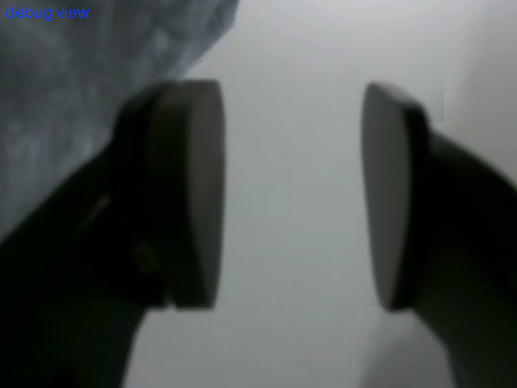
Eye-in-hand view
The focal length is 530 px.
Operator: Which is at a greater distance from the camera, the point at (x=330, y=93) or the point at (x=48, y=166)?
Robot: The point at (x=330, y=93).
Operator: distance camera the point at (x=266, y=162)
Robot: Approx. 22 cm.
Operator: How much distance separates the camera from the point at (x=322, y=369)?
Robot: Approx. 25 cm.
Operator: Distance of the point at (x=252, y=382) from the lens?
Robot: Approx. 23 cm.
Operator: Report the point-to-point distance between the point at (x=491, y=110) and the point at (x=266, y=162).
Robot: Approx. 16 cm.
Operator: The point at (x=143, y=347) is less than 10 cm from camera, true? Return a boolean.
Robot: False
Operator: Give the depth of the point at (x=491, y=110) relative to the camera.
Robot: Approx. 30 cm.
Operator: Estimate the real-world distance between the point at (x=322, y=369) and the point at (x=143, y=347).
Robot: Approx. 9 cm.
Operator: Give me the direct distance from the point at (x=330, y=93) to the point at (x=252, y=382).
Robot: Approx. 13 cm.
